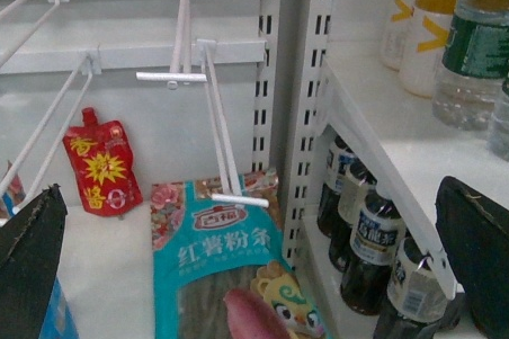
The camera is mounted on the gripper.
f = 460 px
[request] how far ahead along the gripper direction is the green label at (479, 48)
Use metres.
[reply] ~0.308 m
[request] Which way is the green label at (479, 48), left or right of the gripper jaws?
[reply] right
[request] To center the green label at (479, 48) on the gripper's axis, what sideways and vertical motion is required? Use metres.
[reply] right 0.240 m, down 0.098 m
